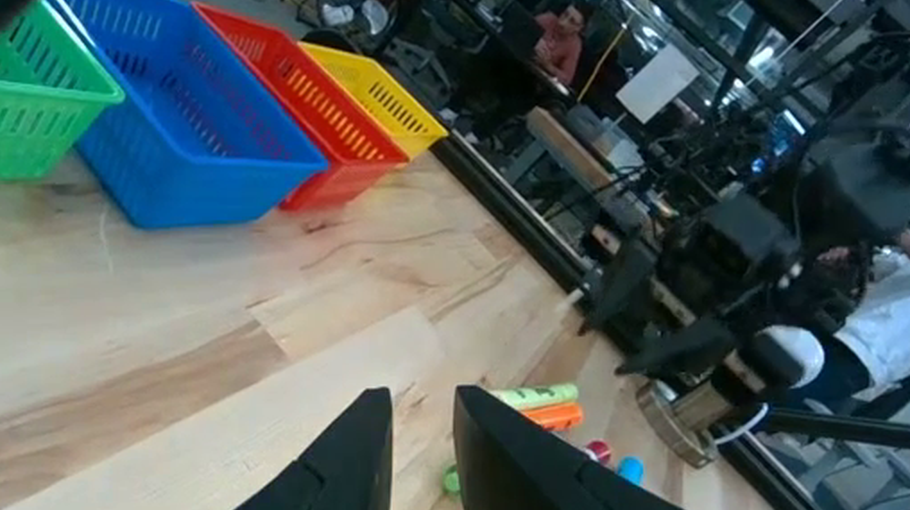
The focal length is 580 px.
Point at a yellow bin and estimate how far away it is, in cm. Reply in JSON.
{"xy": [357, 70], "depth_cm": 56.0}
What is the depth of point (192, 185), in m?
0.267
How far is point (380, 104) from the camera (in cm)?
60.7
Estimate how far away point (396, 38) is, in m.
4.384
